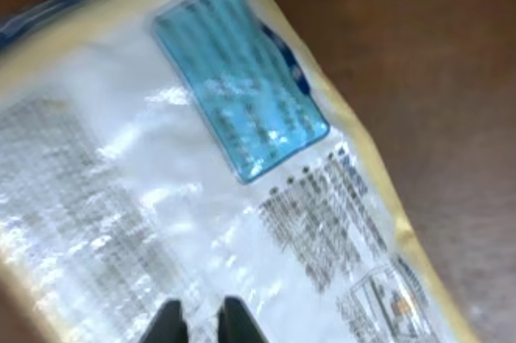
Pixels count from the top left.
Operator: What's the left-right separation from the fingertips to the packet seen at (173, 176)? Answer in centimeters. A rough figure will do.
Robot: left: 1 centimeter
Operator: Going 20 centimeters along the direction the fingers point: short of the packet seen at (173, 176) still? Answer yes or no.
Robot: no
